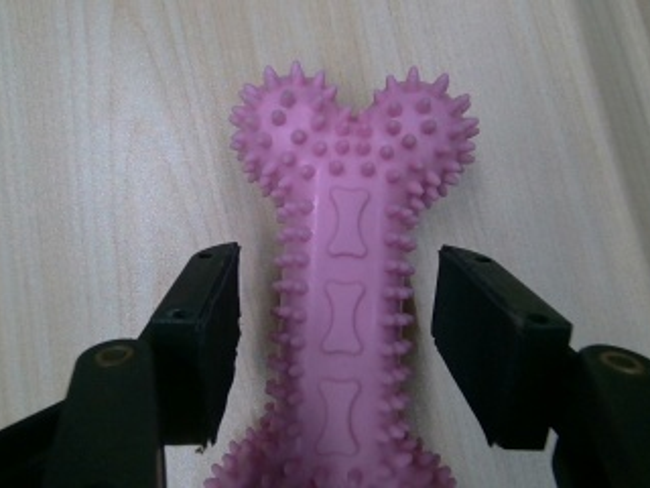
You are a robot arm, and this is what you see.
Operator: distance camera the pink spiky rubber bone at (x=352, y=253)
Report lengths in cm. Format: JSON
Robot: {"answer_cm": 8.1}
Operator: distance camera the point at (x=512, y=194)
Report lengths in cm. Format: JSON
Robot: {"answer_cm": 12.8}
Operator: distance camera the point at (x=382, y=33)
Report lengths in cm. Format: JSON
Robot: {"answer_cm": 13.1}
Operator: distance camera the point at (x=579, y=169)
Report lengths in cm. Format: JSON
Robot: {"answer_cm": 12.9}
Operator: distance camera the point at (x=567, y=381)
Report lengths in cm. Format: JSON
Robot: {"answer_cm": 7.0}
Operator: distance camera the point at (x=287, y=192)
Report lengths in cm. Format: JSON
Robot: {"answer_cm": 8.6}
